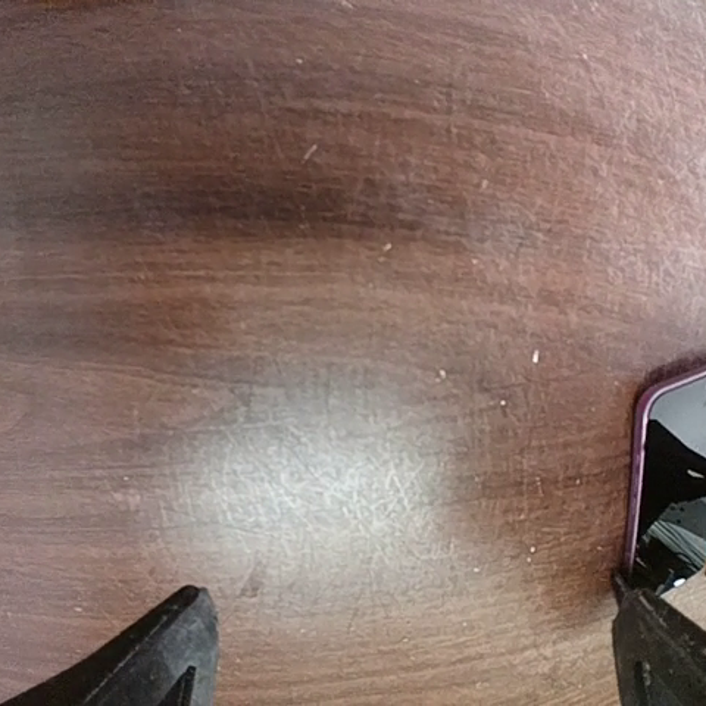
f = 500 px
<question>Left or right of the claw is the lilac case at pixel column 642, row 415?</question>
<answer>right</answer>
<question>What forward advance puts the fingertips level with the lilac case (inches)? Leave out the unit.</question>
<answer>4.8</answer>
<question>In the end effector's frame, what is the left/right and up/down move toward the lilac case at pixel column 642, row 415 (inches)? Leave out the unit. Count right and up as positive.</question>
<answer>[4.1, -0.8]</answer>
